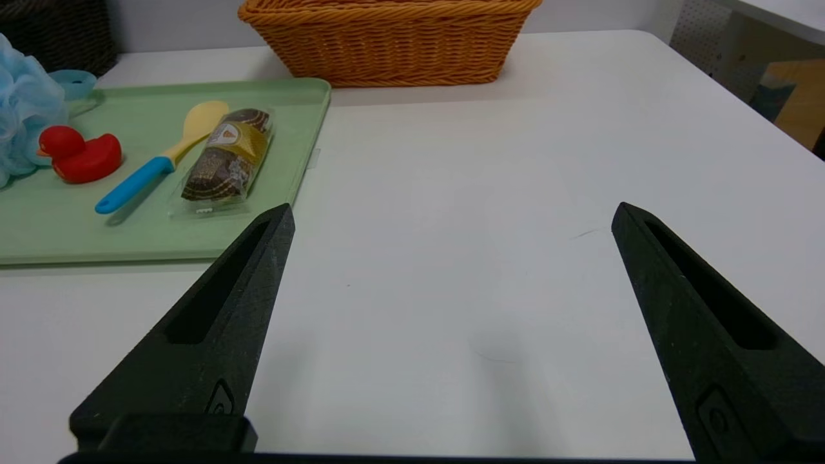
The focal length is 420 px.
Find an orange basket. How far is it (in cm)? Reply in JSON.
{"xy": [387, 46], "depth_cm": 41.1}
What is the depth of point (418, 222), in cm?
28.4
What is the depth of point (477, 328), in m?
0.220
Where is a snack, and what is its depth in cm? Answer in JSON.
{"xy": [225, 161], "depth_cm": 29.4}
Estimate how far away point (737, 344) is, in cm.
7.2
